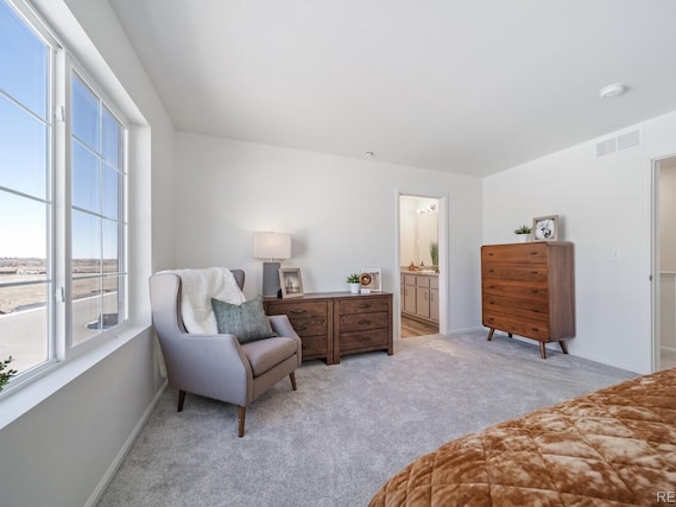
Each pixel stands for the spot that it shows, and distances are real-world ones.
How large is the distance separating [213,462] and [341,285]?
2.27m

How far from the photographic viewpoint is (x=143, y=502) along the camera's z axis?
1351 millimetres

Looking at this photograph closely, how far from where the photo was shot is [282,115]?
2.65 meters

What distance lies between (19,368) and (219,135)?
8.67ft

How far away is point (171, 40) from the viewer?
179 cm

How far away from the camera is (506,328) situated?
344cm

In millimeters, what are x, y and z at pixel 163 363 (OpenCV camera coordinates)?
(-1432, 914, 2454)

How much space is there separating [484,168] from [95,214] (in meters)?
4.26

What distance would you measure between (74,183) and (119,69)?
2.39ft

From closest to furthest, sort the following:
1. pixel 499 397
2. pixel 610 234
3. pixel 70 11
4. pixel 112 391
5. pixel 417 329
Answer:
1. pixel 70 11
2. pixel 112 391
3. pixel 499 397
4. pixel 610 234
5. pixel 417 329

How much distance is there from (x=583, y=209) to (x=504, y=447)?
3.60m

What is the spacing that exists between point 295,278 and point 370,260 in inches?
42.1

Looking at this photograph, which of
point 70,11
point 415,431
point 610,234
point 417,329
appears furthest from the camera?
point 417,329

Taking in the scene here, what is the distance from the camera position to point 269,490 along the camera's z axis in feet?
4.59

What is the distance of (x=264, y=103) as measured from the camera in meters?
2.46

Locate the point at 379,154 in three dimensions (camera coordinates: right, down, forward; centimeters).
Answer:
(53, -123, 356)

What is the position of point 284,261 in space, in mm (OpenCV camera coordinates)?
(-609, 98, 3385)

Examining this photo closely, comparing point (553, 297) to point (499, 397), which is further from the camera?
point (553, 297)

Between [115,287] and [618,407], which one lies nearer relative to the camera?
[618,407]

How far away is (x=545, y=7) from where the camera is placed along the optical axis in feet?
4.66

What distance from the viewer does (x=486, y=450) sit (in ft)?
1.97

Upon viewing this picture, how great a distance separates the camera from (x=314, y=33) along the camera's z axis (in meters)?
1.68

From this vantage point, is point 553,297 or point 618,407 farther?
point 553,297
